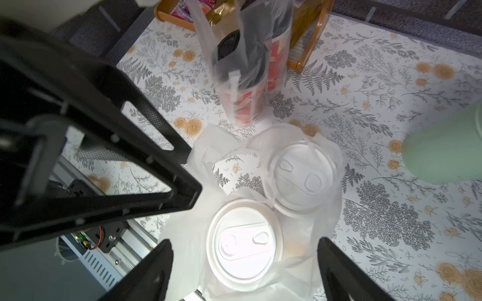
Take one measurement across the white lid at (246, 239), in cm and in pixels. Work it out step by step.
True size: about 9.1 cm
Edge pixels: (216, 276), (270, 210)
Size in pixels = sqrt((270 - 216)^2 + (276 - 210)^2) = 85 px
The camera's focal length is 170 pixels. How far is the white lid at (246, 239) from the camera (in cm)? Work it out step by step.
Distance = focal length * true size / size in pixels = 170 * 9.1 / 85 = 18.2 cm
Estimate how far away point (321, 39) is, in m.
0.457
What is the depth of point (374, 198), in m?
0.341
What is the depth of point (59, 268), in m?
0.386
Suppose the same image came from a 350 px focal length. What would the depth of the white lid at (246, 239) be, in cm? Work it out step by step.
Distance = focal length * true size / size in pixels = 350 * 9.1 / 85 = 37.5 cm
